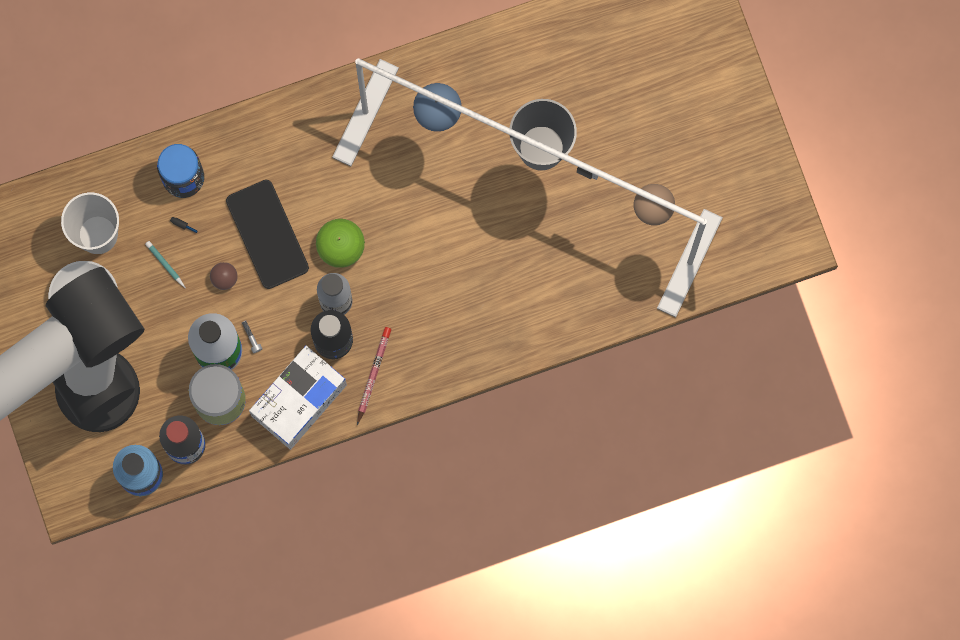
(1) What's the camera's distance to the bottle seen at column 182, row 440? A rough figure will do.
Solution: Roughly 537 centimetres from the viewpoint.
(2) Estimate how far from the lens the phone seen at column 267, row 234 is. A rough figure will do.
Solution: 557 centimetres from the camera.
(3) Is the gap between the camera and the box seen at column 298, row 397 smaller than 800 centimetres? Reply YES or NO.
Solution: YES
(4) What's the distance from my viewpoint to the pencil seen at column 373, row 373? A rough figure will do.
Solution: I'd estimate 554 centimetres.
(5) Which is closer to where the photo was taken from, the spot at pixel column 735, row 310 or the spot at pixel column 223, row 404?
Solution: the spot at pixel column 223, row 404
